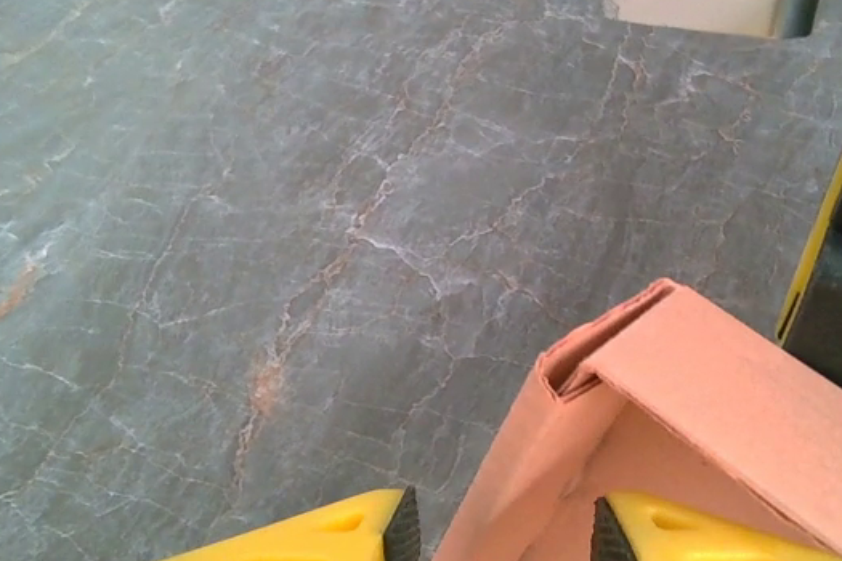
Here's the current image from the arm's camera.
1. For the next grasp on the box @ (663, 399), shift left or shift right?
right
